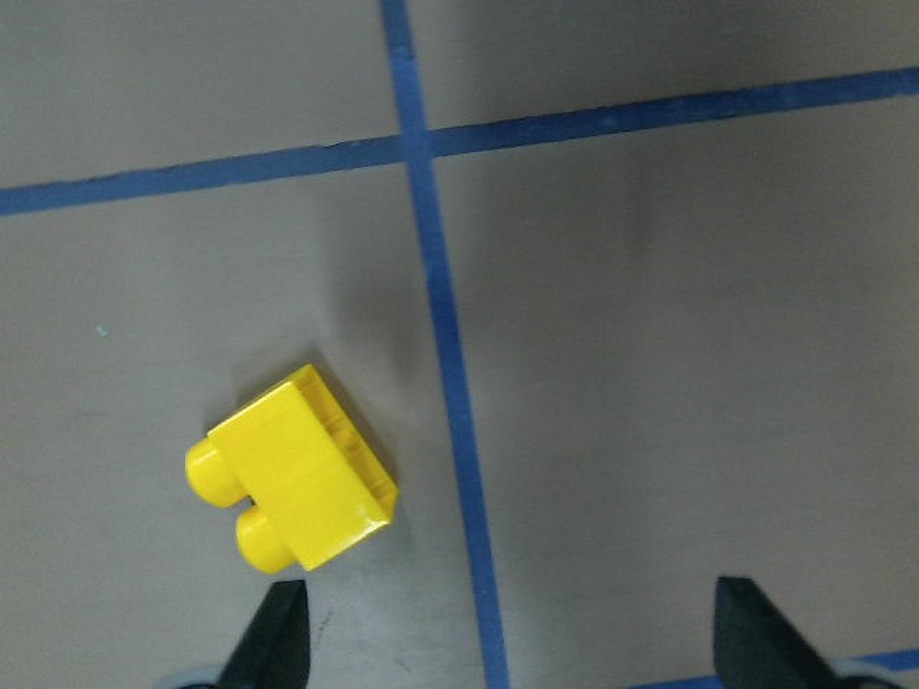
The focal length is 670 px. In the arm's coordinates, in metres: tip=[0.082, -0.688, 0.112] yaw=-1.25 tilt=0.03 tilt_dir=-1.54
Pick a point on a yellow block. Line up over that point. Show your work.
Yellow block: at (295, 481)
Going straight down, the gripper lands at: (488, 455)
Error right in the image ≈ -0.071 m
Error up in the image ≈ 0.002 m
Image right, in the arm's axes = (cos(yaw), sin(yaw)) = (cos(-1.25), sin(-1.25)) = (0.315, -0.949)
Image up, in the arm's axes = (-sin(yaw), cos(yaw)) = (0.949, 0.315)
Move = error right * image right + error up * image up = -0.071 * (0.315, -0.949) + 0.002 * (0.949, 0.315) = (-0.020, 0.068) m
Target = tip + move = (0.082, -0.688) + (-0.020, 0.068) = (0.062, -0.620) m
Distance to move = sqrt((-0.020)^2 + 0.068^2) = 0.071 m
Lined up before moving (within 0.02 m)? 0.071 >= 0.02, so no
